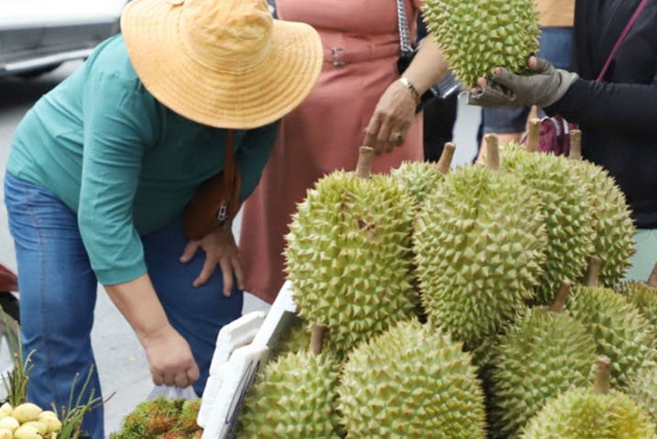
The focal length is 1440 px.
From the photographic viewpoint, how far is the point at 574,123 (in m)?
2.84

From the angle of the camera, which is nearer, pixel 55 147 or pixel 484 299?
pixel 484 299

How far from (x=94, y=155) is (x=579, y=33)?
3.43 ft

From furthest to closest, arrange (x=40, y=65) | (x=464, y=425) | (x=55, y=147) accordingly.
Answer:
1. (x=40, y=65)
2. (x=55, y=147)
3. (x=464, y=425)

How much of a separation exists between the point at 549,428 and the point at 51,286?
1.68 meters

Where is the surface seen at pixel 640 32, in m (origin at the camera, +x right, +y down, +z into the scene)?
(0.63, -0.38, 2.86)

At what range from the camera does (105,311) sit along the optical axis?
628cm

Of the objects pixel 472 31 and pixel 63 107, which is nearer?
pixel 472 31

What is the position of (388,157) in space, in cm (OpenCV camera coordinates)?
(15, -16, 358)

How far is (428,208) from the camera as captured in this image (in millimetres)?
2180

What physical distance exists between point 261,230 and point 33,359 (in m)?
0.63

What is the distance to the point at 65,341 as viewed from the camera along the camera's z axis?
11.1 ft

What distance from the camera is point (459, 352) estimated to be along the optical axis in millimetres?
2106

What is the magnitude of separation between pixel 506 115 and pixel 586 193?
3.15 meters

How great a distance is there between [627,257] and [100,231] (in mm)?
1089

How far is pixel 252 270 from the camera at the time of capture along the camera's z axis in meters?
3.66

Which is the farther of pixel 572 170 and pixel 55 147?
pixel 55 147

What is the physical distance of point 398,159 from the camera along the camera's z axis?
3618 millimetres

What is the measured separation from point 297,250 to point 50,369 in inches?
53.5

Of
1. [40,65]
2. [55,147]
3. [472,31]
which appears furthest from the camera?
[40,65]

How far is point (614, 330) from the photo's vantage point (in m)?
2.24

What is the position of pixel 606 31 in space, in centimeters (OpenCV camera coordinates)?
(58, -39, 294)

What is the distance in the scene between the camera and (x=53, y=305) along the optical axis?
3.36 metres
